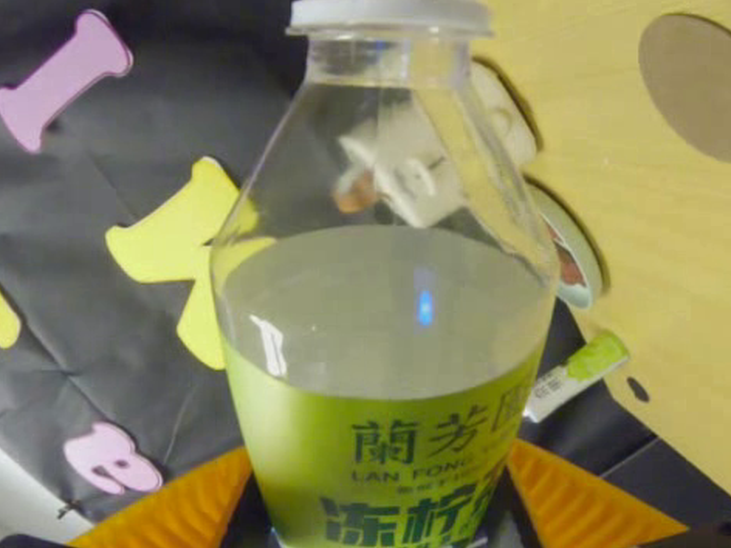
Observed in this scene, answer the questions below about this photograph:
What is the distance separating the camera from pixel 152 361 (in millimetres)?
862

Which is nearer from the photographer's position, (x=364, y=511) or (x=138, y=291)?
(x=364, y=511)

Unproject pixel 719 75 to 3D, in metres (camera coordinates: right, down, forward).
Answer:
(0.217, -0.134, 0.223)

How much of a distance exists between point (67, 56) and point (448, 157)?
0.90 meters

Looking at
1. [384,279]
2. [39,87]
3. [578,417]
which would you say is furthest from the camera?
[578,417]

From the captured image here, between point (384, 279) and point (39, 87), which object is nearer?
point (384, 279)

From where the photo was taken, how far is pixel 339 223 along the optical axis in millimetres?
72

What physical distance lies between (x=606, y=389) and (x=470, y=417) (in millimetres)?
969

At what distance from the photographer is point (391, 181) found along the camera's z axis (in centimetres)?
7.2

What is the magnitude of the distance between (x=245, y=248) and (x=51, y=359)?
0.99m

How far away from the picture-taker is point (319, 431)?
0.255ft

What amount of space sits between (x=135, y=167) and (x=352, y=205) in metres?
0.81

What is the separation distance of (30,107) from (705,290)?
41.57 inches

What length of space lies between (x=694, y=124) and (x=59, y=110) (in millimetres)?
906

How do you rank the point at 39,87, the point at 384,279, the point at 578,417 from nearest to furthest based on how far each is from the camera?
1. the point at 384,279
2. the point at 39,87
3. the point at 578,417

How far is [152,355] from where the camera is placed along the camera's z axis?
2.818 ft

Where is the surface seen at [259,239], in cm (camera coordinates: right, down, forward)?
(-1.6, -0.6, 7.6)

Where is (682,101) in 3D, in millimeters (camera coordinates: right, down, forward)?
(225, -136, 281)

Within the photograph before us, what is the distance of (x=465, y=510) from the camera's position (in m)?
0.10

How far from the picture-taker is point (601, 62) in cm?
34.0

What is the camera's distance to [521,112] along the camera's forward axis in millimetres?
552

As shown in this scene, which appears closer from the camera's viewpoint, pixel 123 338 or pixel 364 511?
pixel 364 511

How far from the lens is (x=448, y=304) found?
7.2cm
